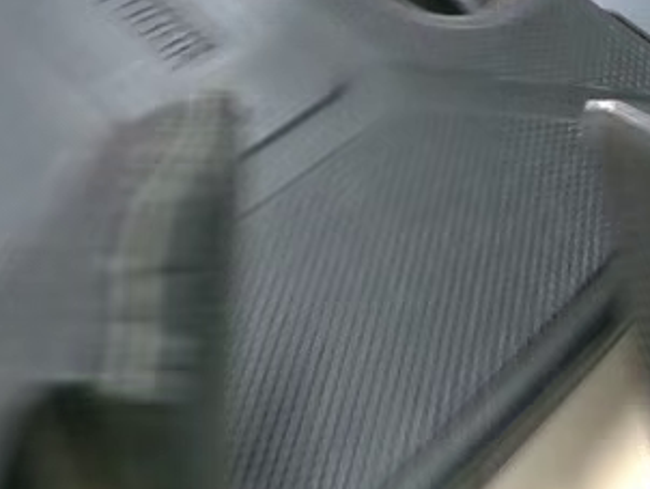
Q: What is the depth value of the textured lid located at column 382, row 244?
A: 16.1 cm.
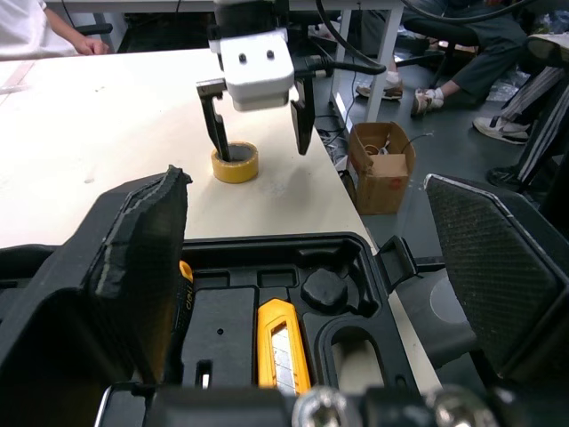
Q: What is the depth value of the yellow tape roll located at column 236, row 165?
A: 36.1 cm.
